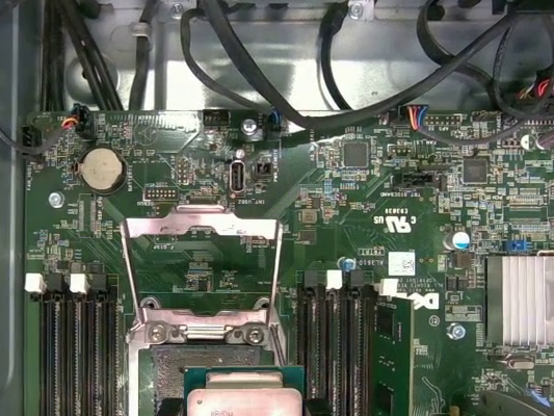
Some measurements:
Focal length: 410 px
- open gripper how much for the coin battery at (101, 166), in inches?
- 0.9 inches or so.
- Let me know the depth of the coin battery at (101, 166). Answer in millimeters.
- Looks like 197 millimeters.
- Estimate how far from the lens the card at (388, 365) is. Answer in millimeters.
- Depth: 179 millimeters.
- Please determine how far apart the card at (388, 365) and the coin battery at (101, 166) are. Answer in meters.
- Somewhere around 0.159 meters.
